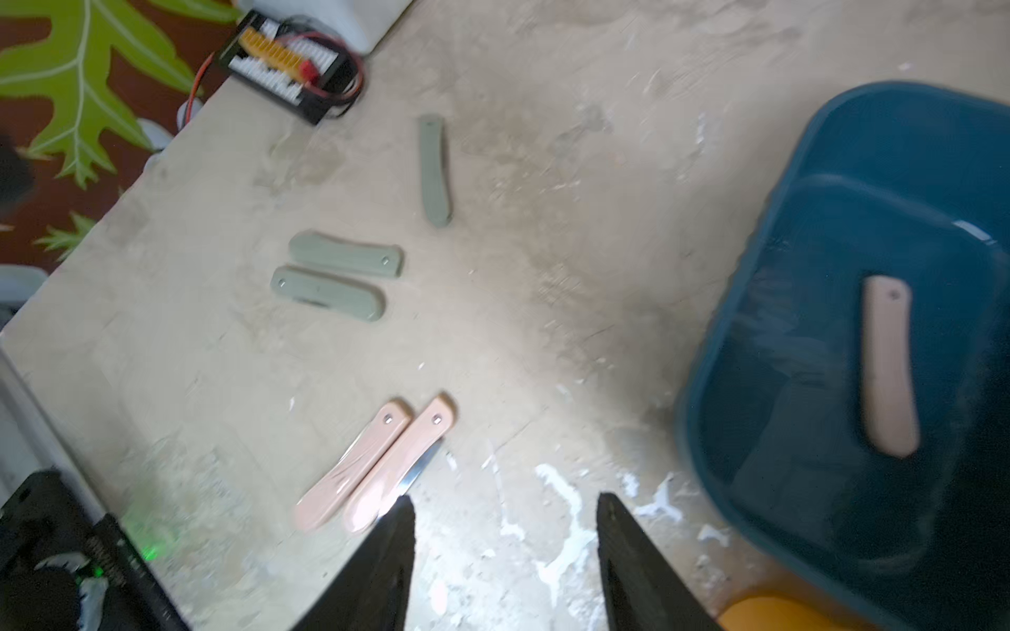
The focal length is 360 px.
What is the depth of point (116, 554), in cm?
25.7
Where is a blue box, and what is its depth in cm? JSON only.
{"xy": [792, 355], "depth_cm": 22.4}
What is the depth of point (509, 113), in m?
0.31
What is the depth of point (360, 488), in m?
0.25
